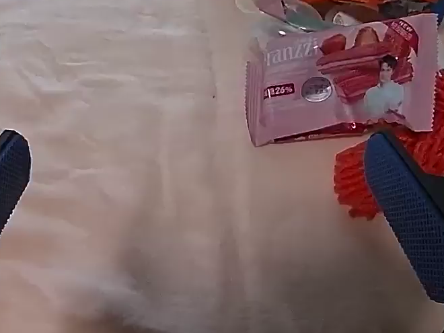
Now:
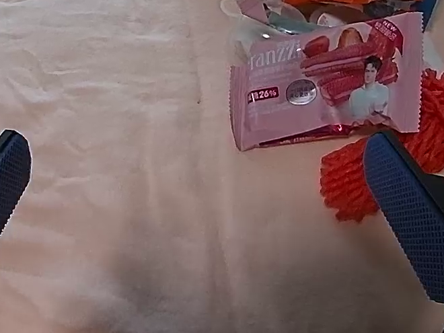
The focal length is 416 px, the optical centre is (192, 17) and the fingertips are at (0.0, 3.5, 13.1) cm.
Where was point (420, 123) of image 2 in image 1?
[433, 122]
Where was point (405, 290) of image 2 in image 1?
[407, 290]
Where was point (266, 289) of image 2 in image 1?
[280, 286]
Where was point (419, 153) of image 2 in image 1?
[431, 153]
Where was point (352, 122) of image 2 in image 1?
[367, 120]
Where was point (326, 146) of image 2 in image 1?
[340, 143]
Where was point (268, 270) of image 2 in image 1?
[281, 267]
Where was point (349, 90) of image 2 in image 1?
[365, 88]
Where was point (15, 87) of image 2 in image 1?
[28, 77]
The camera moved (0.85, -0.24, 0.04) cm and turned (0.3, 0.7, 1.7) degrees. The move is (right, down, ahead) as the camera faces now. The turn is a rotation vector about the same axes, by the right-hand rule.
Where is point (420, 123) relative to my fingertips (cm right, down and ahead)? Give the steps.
In image 1: (433, 122)
Lens distortion: too large to triangulate
Depth ≈ 19.9 cm
Right of the camera ≈ 12.5 cm
Down from the camera ≈ 5.9 cm
From the fingertips = (right, down, depth) - fingertips = (12.5, 5.9, 19.9) - (0.0, 3.5, 13.1) = (12.5, 2.4, 6.8) cm
Would closing now pinch that exact spot? no
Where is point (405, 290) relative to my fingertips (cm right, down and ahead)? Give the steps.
In image 1: (407, 290)
Lens distortion: too large to triangulate
Depth ≈ 16.1 cm
Right of the camera ≈ 11.1 cm
Down from the camera ≈ 14.3 cm
From the fingertips = (right, down, depth) - fingertips = (11.1, 14.3, 16.1) - (0.0, 3.5, 13.1) = (11.1, 10.8, 3.0) cm
Would closing now pinch that exact spot? no
